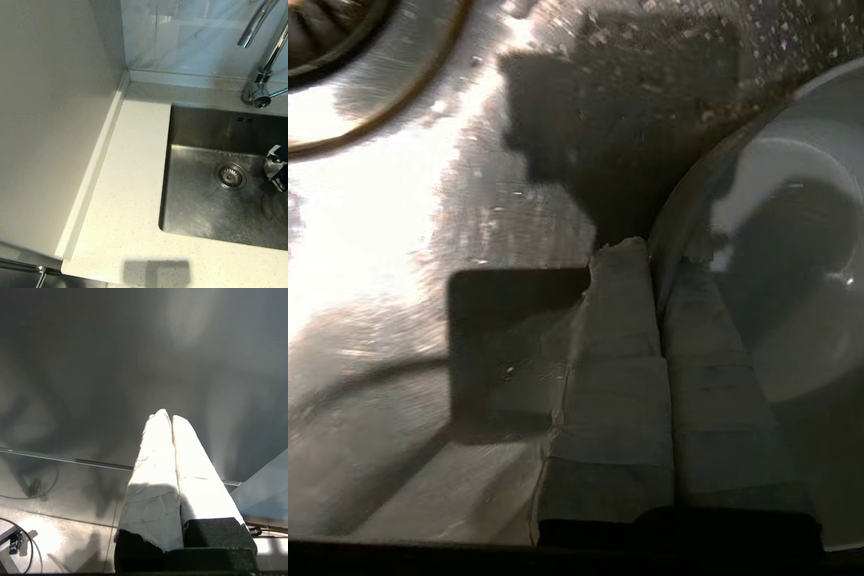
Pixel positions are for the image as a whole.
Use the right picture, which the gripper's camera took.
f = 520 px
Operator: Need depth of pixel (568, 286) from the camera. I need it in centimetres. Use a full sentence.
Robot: The camera sees pixel (568, 286) at a depth of 16.5 cm.
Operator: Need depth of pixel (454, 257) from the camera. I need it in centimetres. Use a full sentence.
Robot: The camera sees pixel (454, 257) at a depth of 16.3 cm.
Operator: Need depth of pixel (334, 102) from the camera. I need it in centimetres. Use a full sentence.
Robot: The camera sees pixel (334, 102) at a depth of 14.0 cm.
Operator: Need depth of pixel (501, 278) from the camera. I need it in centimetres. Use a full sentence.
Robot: The camera sees pixel (501, 278) at a depth of 16.3 cm.
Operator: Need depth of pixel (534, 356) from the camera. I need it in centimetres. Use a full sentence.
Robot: The camera sees pixel (534, 356) at a depth of 16.6 cm.
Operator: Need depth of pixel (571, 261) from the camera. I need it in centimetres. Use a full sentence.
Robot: The camera sees pixel (571, 261) at a depth of 16.6 cm.
